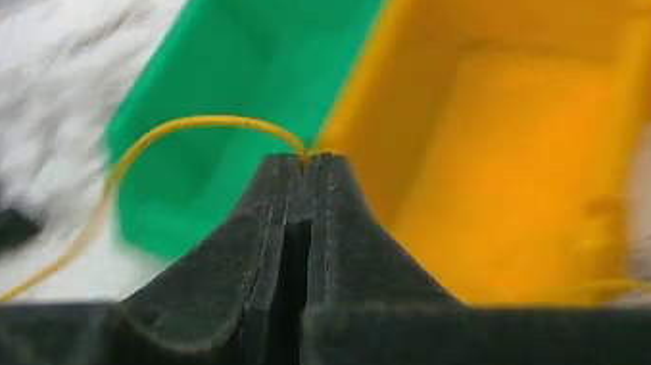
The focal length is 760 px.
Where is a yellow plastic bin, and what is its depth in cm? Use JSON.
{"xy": [502, 89], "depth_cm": 39.3}
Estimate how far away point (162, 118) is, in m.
0.394
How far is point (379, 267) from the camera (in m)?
0.088
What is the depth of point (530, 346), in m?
0.033
